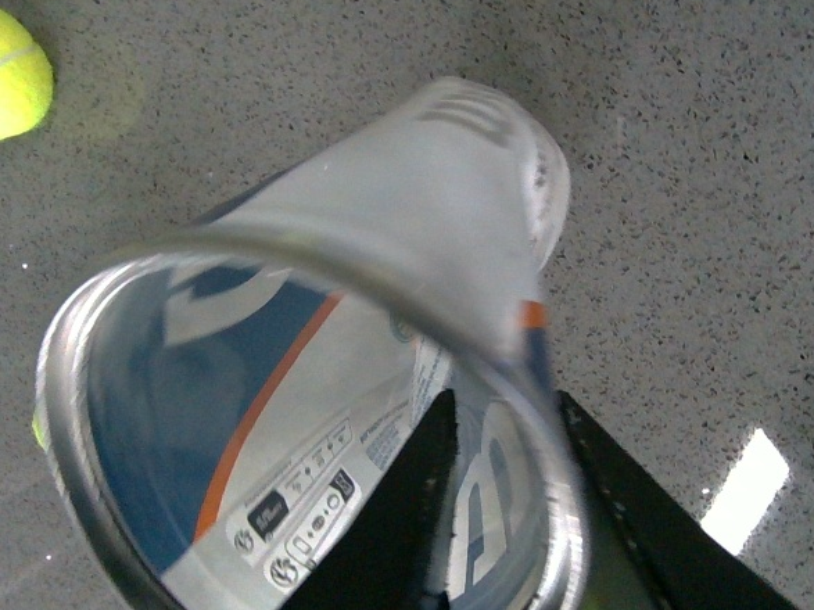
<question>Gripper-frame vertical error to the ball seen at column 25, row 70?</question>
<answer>3.0 cm up.</answer>
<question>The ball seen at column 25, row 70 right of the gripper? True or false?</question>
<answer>false</answer>
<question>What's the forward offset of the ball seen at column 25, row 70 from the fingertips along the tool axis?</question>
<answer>Roughly 21.6 cm.</answer>
